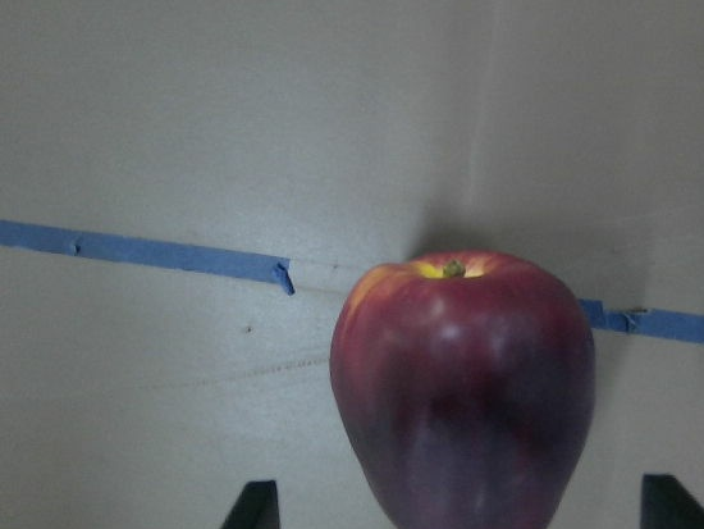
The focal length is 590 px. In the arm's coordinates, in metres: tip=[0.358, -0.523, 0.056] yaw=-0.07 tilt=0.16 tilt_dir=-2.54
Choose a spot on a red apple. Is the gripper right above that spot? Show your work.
Red apple: pixel (462, 352)
Spot straight below the gripper: (457, 495)
Gap right in the picture ≈ 0.002 m
Gap up in the picture ≈ 0.042 m
Picture right, in the arm's axes = (cos(yaw), sin(yaw)) = (cos(-0.07), sin(-0.07)) = (0.998, -0.070)
Picture up, in the arm's axes = (-sin(yaw), cos(yaw)) = (0.070, 0.998)
Move = gap right × picture right + gap up × picture up = 0.002 × (0.998, -0.070) + 0.042 × (0.070, 0.998) = (0.005, 0.042) m
New position = tip + move = (0.358, -0.523) + (0.005, 0.042) = (0.363, -0.481) m
Distance to move = √(0.005² + 0.042²) = 0.042 m
Lined up (within 0.02 m)? 0.042 ≥ 0.02, so no
